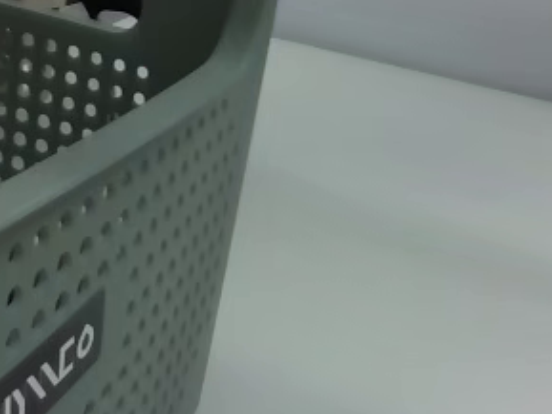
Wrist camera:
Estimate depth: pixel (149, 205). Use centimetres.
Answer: Depth: 29.5cm.
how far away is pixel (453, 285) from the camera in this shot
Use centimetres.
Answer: It's about 57.1cm away.
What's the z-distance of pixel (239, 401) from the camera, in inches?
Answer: Maybe 17.6in.
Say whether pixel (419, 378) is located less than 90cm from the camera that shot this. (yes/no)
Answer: yes
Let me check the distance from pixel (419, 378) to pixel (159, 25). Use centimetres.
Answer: I'd say 18.2cm.
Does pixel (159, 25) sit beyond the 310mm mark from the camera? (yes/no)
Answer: yes
